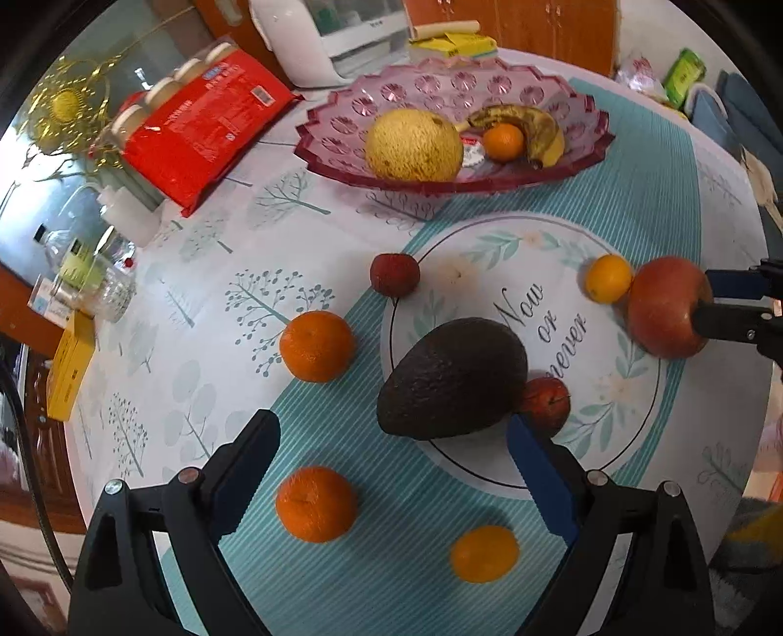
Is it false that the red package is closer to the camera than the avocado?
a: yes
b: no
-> a
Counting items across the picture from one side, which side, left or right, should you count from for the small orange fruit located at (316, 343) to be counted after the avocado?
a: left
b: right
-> b
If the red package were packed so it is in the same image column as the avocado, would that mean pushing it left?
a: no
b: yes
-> a
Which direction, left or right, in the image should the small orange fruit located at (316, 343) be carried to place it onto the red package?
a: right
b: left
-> b
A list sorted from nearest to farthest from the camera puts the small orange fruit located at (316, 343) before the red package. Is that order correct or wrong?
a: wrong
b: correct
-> b
